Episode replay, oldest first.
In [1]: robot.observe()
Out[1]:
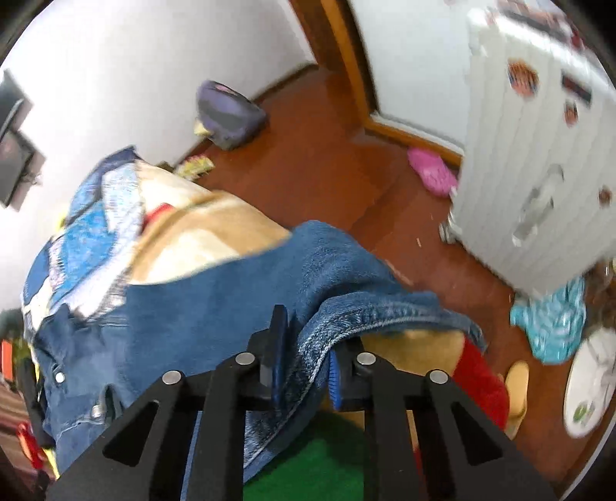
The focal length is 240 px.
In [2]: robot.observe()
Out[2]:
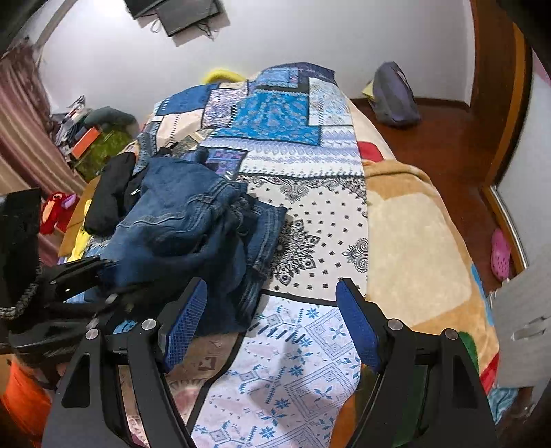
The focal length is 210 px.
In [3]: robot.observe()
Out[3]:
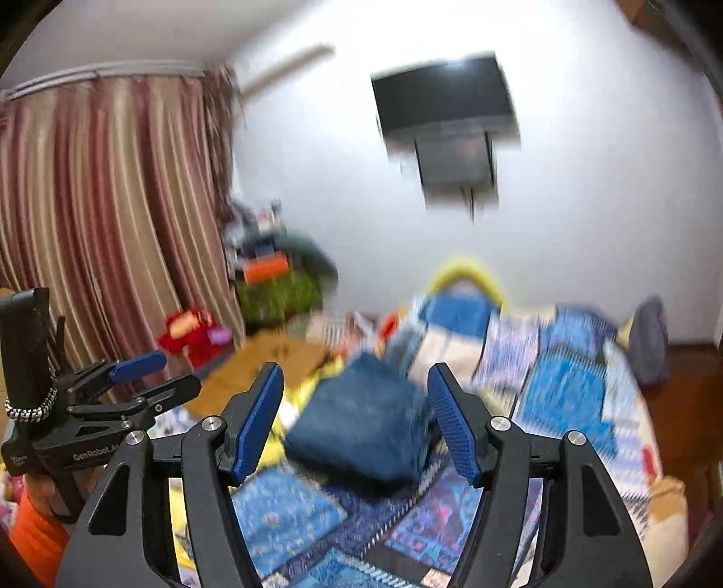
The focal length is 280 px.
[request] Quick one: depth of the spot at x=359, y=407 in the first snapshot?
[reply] 6.2 cm
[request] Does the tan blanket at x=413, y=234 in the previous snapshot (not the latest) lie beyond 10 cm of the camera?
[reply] Yes
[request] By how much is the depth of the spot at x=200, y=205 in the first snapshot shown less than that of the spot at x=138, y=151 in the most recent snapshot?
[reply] 87.0 cm
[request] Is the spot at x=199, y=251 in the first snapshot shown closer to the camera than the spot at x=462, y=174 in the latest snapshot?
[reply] Yes
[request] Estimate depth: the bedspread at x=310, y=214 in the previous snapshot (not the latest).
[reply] 31.2 cm
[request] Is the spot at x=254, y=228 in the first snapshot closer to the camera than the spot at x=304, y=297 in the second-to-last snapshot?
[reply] No
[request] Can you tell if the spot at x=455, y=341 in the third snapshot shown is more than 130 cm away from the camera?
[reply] No
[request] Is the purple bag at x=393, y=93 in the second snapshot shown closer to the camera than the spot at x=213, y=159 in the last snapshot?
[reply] Yes
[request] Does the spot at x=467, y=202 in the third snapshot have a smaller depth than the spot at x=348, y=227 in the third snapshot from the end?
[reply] No
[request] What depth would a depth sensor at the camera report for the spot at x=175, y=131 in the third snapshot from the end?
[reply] 123.1 cm
